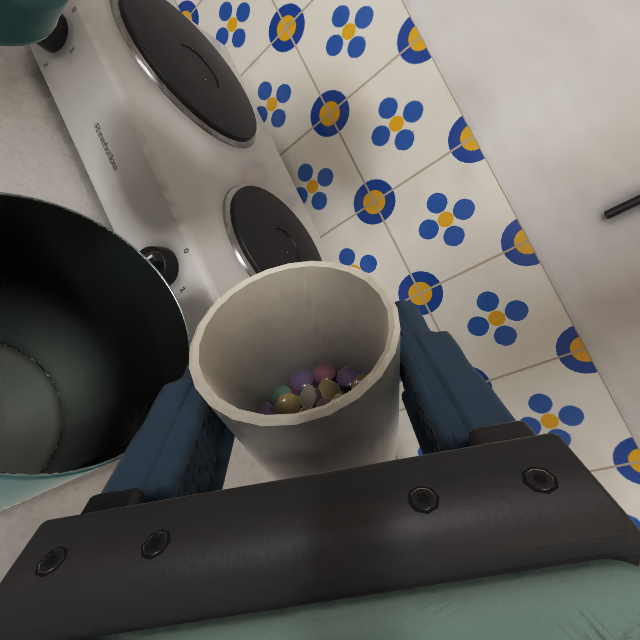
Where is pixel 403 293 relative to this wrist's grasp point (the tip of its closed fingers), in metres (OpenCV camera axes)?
(0.127, -0.051, 0.385)

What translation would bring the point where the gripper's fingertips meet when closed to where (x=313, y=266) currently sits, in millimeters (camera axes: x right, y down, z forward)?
(2, -31, -25)

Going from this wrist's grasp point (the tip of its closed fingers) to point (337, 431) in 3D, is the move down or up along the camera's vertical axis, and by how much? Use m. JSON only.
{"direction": "down", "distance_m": 0.017}

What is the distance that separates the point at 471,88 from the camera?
46.1cm

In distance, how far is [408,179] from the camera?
51.0 cm

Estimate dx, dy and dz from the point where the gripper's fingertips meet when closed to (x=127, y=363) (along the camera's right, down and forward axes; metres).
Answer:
(-0.101, 0.012, 0.047)

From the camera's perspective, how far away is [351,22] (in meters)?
0.510

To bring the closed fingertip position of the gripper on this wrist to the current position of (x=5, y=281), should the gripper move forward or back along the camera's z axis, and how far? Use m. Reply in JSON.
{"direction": "forward", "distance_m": 0.028}

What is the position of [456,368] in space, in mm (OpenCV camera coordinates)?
(37, 13, 99)

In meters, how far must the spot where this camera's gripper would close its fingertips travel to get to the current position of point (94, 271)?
0.118

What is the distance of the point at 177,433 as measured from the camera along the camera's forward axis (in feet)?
0.323

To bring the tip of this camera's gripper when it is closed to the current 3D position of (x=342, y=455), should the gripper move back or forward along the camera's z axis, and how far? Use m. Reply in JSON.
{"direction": "back", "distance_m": 0.047}

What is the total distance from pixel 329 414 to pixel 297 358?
0.076 metres

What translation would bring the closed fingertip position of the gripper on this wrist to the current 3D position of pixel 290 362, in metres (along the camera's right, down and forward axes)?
(-0.009, 0.007, 0.009)

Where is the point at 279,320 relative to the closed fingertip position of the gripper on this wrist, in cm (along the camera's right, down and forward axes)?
(-1.2, -1.2, -0.8)

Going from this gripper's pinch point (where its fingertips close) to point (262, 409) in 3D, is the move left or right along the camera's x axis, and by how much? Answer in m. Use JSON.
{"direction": "left", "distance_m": 0.020}

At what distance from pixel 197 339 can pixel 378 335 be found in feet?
0.200

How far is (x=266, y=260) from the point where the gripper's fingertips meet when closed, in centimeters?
22.2

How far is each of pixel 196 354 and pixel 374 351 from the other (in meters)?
0.066

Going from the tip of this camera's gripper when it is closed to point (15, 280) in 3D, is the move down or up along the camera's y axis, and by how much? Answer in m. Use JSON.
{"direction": "up", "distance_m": 0.032}
